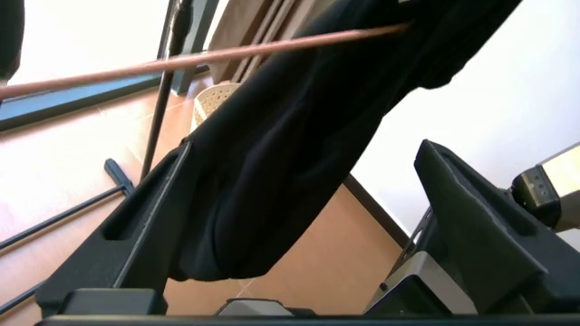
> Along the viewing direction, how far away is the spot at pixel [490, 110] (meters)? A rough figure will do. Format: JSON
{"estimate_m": 1.08}
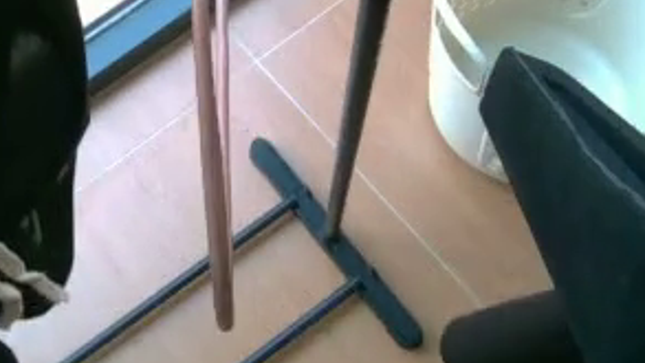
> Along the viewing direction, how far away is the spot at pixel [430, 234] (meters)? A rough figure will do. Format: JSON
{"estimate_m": 1.23}
